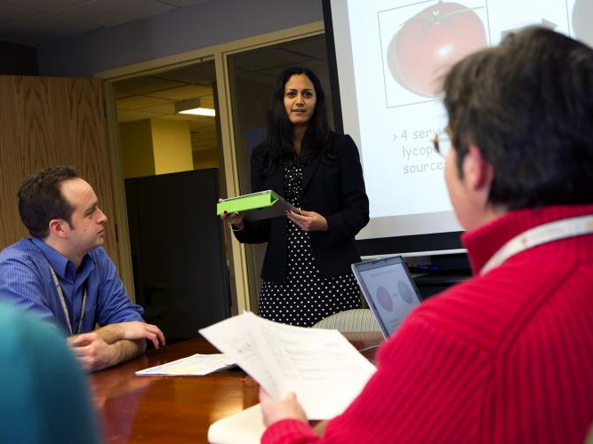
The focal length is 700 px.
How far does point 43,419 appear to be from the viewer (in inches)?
12.7

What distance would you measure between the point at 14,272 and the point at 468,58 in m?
1.57

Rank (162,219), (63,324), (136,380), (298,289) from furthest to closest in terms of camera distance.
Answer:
(162,219), (298,289), (63,324), (136,380)

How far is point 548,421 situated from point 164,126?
836cm

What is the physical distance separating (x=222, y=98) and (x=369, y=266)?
3296 millimetres

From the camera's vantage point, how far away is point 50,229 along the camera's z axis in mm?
2188

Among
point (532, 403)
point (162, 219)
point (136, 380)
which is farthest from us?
point (162, 219)

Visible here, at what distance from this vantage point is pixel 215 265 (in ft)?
20.6

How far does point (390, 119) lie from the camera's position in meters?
3.15

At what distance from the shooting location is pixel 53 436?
1.07ft

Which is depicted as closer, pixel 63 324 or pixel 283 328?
pixel 283 328

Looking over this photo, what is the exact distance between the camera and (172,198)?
653cm

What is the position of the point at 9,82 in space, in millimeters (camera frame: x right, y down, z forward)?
(-1851, -902, 4509)

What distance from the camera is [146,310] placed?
19.8ft

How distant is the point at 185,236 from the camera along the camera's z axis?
21.2 ft

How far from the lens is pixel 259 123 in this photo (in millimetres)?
5511

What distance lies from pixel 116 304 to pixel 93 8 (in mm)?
2995

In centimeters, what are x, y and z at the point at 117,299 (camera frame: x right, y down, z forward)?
(-57, 25, 223)

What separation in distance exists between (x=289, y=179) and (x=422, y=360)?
6.57 feet

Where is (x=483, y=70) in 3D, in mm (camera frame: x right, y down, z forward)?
(194, -157, 720)

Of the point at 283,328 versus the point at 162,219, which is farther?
the point at 162,219

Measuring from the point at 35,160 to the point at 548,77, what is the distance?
14.4ft

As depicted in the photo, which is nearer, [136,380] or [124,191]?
[136,380]
